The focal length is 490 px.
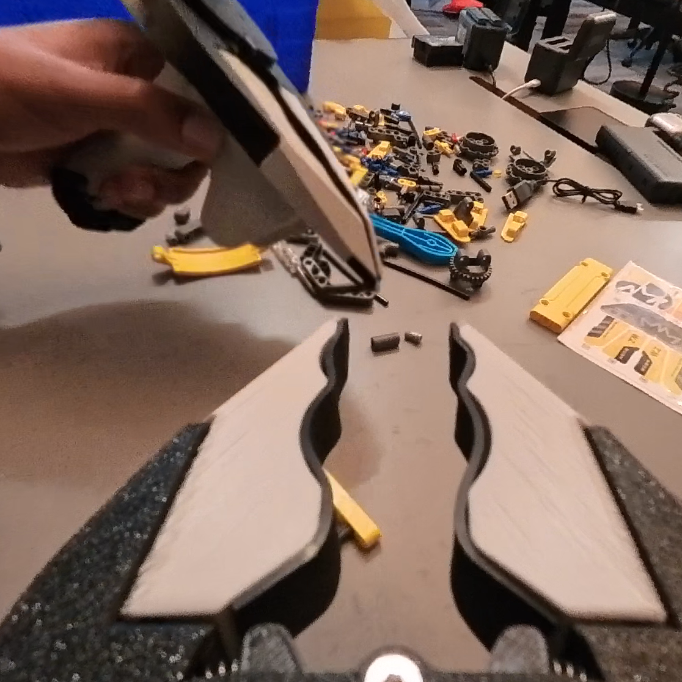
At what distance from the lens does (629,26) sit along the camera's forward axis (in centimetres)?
374.6

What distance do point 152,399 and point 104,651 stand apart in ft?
0.664

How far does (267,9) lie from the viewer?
0.479 m

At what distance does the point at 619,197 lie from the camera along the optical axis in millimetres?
421

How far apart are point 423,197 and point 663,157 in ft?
0.865

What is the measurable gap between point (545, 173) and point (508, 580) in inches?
17.45

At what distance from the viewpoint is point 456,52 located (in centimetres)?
65.5

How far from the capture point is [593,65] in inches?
137.26

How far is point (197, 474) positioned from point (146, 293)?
0.245 m

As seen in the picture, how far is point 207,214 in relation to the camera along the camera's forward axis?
0.753 feet

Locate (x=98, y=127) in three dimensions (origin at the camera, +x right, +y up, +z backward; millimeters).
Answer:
(-94, 84, -218)

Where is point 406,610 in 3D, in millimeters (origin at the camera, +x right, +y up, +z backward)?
(26, -105, -183)

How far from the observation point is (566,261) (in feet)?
1.177

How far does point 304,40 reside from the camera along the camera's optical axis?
510 mm

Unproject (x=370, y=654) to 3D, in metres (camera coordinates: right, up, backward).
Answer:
(0.012, -0.115, -0.172)

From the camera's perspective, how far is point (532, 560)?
0.064 m
